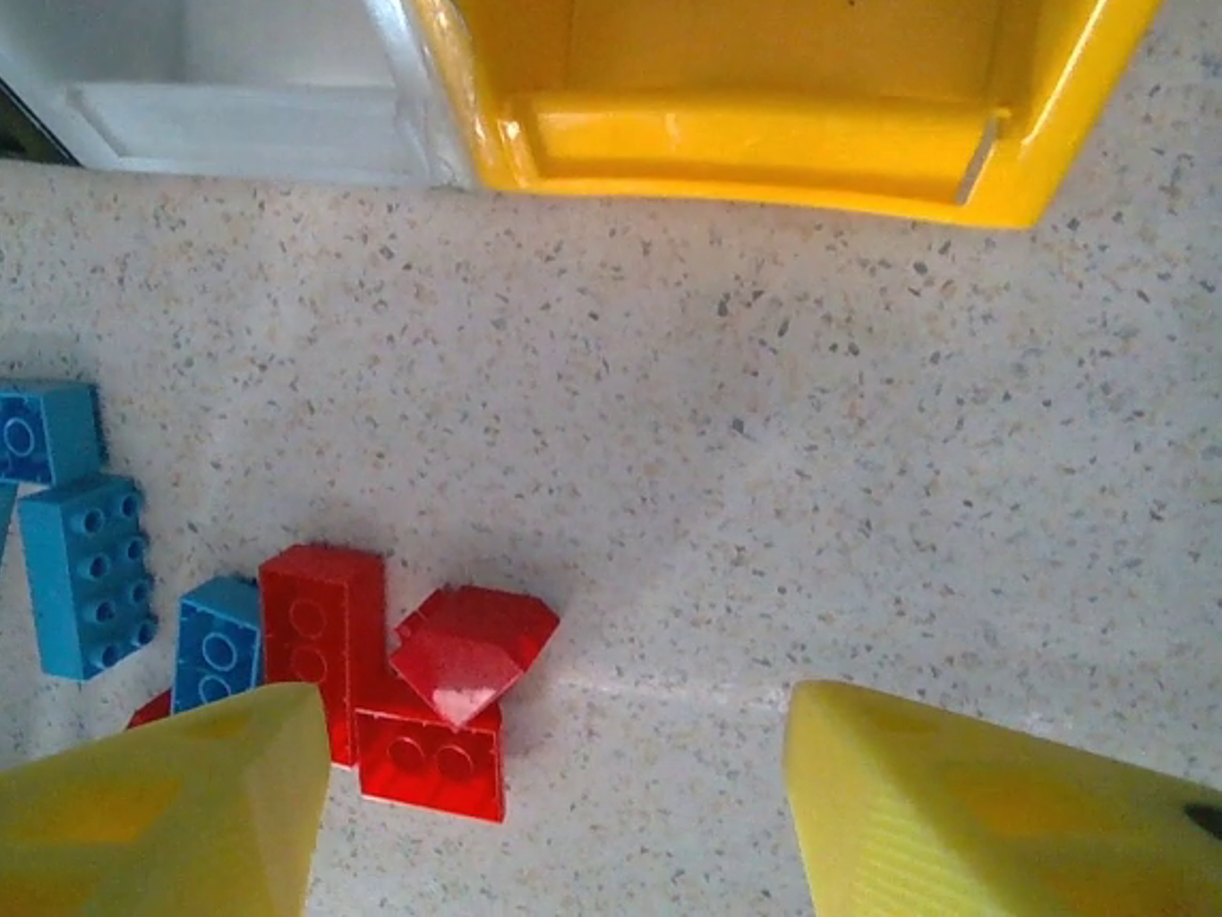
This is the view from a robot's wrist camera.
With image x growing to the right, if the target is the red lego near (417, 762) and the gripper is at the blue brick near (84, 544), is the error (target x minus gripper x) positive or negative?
positive
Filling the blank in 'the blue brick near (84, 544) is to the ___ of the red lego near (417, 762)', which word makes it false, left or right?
right
